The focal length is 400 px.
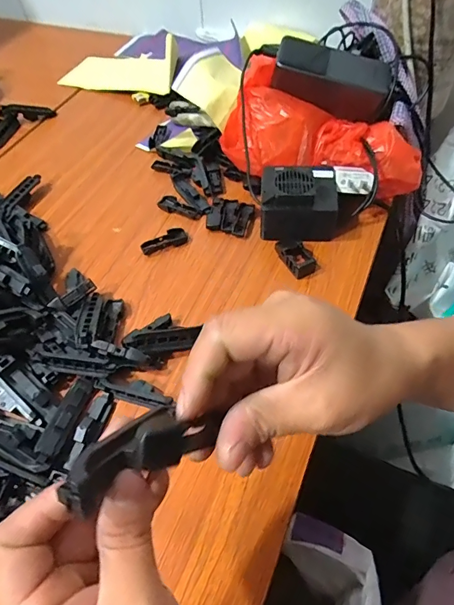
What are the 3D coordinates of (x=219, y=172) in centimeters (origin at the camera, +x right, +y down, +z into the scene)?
(-0.9, -16.0, 49.5)

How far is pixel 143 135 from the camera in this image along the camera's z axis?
0.556 meters

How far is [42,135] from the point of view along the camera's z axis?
58.3 centimetres

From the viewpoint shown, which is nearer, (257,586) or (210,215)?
(257,586)

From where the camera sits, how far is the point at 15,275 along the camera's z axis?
368 millimetres

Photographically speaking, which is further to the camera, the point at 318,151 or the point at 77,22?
the point at 77,22

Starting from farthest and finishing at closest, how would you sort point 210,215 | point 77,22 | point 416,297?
point 77,22
point 416,297
point 210,215

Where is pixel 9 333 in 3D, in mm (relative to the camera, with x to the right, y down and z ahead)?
(-184, 27, 342)

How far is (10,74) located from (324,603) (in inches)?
35.14

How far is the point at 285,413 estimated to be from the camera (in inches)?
6.70

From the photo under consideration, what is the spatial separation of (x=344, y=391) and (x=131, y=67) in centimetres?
66.1

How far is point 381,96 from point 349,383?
39.6cm

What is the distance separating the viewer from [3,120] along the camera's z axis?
571mm

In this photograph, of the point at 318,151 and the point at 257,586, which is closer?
the point at 257,586

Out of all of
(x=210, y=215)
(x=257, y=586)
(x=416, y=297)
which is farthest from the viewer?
(x=416, y=297)

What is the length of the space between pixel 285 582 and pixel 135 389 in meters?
0.297

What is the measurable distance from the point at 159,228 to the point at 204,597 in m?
0.339

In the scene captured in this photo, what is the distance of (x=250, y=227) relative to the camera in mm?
453

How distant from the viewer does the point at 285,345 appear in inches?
6.33

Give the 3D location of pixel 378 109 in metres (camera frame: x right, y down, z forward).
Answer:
(0.173, -0.220, 0.461)

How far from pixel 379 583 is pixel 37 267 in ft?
1.420

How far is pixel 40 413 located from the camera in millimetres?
327

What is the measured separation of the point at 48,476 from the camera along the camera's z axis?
29.9cm
